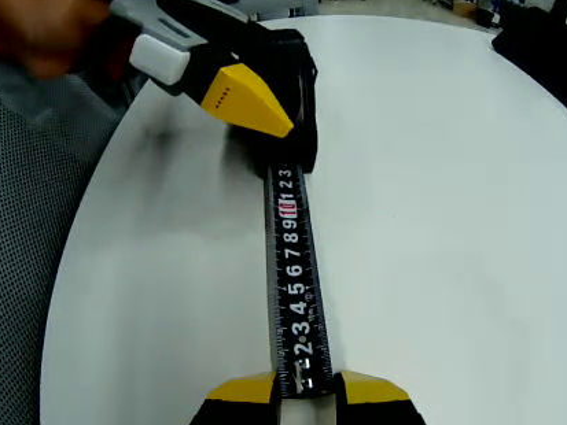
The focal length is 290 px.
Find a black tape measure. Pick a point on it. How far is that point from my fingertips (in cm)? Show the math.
Where the fingertips would meet: pixel (308, 370), depth ≈ 12.5 cm
Black tape measure: pixel (298, 332), depth ≈ 12.2 cm
Ahead = object depth − fingertip depth = 12.2 − 12.5 = -0.3 cm
Right of the fingertips ≈ -0.4 cm
Down from the fingertips ≈ -2.0 cm
Straight-line distance = √(ahead² + right² + down²) = √((-0.3)² + (-0.4)² + (-2.0)²) = 2.1 cm
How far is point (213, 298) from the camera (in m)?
0.147
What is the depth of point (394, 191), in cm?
17.8
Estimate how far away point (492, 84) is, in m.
0.266
